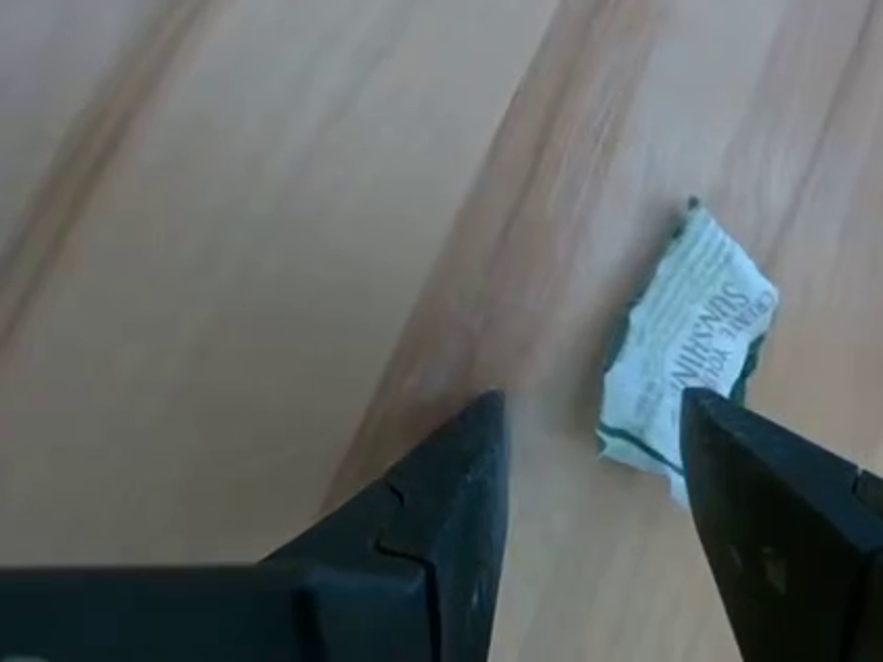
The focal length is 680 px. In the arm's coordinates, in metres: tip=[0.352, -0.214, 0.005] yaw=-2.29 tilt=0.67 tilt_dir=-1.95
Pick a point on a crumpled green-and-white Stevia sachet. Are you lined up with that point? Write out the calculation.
Crumpled green-and-white Stevia sachet: pixel (693, 352)
Spot straight below the gripper: (588, 410)
Offset right in the image ≈ 0.020 m
Offset up in the image ≈ 0.008 m
Image right, in the arm's axes = (cos(yaw), sin(yaw)) = (cos(-2.29), sin(-2.29)) = (-0.659, -0.752)
Image up, in the arm's axes = (-sin(yaw), cos(yaw)) = (0.752, -0.659)
Move = offset right × image right + offset up × image up = 0.020 × (-0.659, -0.752) + 0.008 × (0.752, -0.659) = (-0.007, -0.020) m
Goal = tip + move = (0.352, -0.214) + (-0.007, -0.020) = (0.345, -0.234) m
Distance to move = √((-0.007)² + (-0.020)²) = 0.021 m
Lined up (within 0.02 m)? 0.021 ≥ 0.02, so no
